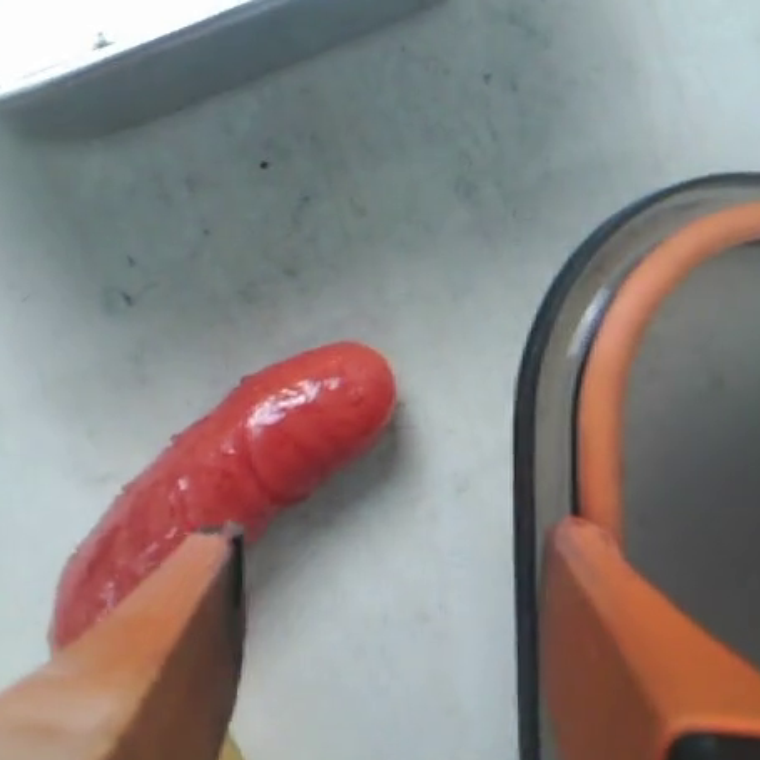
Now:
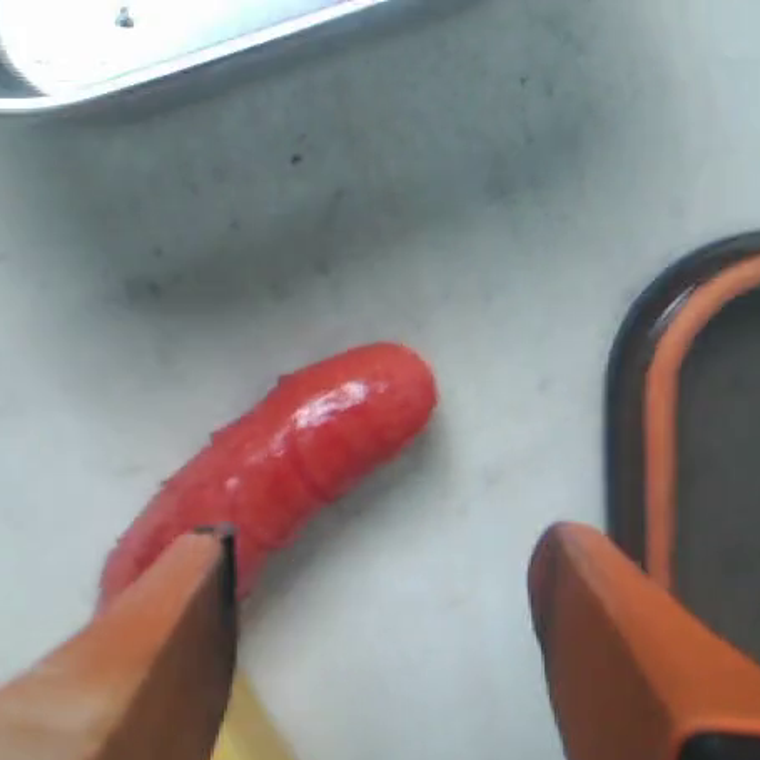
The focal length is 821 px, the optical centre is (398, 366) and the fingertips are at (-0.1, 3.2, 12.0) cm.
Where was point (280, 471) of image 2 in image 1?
[230, 471]
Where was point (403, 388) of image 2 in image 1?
[357, 384]
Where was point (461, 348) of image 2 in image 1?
[429, 351]
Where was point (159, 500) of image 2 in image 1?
[117, 505]
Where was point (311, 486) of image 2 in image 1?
[261, 487]
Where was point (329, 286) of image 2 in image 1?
[297, 290]
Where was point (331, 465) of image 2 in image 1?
[281, 463]
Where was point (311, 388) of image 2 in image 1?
[267, 386]
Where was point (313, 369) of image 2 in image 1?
[272, 369]
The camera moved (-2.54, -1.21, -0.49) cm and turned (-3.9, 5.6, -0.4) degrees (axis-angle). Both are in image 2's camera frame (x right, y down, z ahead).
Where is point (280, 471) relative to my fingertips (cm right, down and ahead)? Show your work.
Match in image 1: (230, 471)
Lens distortion: small
Without the rotation = (230, 471) rotated by (3.9, -5.6, 0.4) degrees = (145, 415)
Shift in x = 145 - 280 = -135 px
Pixels from centre = 145 - 398 = -253 px
Depth = (focal length × move right - pixels from centre × move ahead) / shift = (821 × (-2.54) - (-253) × (-0.49)) / (-135) = (-2085.34 - 123.97) / (-135) = -2209.31 / (-135) = 16.4 cm
Right of the camera = (x - centre x) × depth / focal length = (280 - 398) × 16.4 / 821 = -2.4 cm
Down from the camera = (y - centre y) × depth / focal length = (471 - 366) × 16.4 / 821 = 2.1 cm
Offset = (right, down, depth) - fingertips = (-2.4, 2.1, 16.4) - (-0.1, 3.2, 12.0) = (-2.3, -1.1, 4.4) cm
Is that point where the fingertips would close? no
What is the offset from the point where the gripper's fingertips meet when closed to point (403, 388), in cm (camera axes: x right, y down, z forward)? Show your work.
Match in image 1: (357, 384)
Lens distortion: small
Without the rotation = (357, 384) rotated by (3.9, -5.6, 0.4) degrees = (276, 327)
Shift in x = 276 - 403 = -127 px
Pixels from centre = 276 - 398 = -122 px
Depth = (focal length × move right - pixels from centre × move ahead) / shift = (821 × (-2.54) - (-122) × (-0.49)) / (-127) = (-2085.34 - 59.78) / (-127) = -2145.12 / (-127) = 16.9 cm
Right of the camera = (x - centre x) × depth / focal length = (403 - 398) × 16.9 / 821 = 0.1 cm
Down from the camera = (y - centre y) × depth / focal length = (388 - 366) × 16.9 / 821 = 0.5 cm
Offset = (right, down, depth) - fingertips = (0.1, 0.5, 16.9) - (-0.1, 3.2, 12.0) = (0.2, -2.7, 4.9) cm
Is that point where the fingertips would close? no
